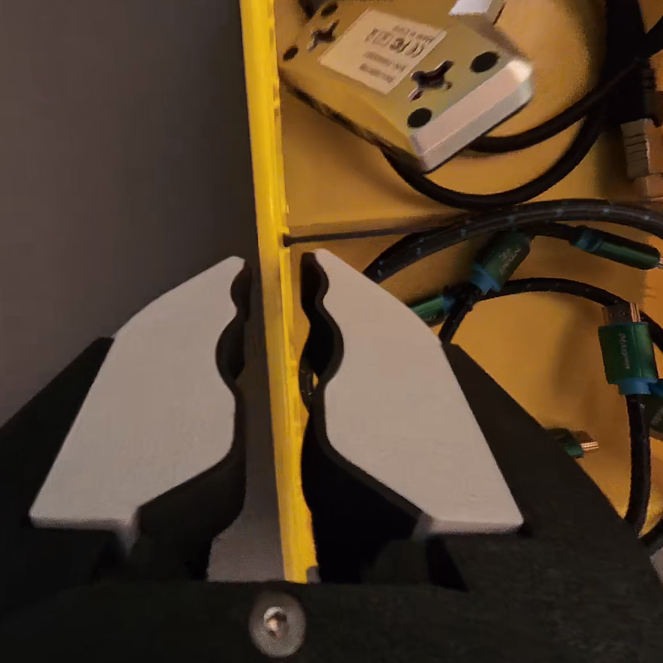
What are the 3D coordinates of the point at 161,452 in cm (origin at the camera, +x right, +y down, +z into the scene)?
(-2.6, 1.8, 7.1)

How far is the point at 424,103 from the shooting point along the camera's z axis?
13.4cm

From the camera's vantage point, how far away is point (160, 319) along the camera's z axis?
0.097 m

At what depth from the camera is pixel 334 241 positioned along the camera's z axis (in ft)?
0.729

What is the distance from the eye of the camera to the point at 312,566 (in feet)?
0.657

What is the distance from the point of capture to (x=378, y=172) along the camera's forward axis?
223 millimetres

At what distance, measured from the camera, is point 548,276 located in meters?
0.254

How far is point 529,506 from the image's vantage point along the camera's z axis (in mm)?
71

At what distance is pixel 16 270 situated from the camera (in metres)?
0.212

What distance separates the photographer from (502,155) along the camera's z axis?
230 millimetres

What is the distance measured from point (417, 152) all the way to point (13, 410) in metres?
0.230

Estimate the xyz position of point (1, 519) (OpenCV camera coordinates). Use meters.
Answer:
(-0.044, 0.025, 0.060)

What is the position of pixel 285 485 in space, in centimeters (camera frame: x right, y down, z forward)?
(-1.6, 4.7, 15.0)
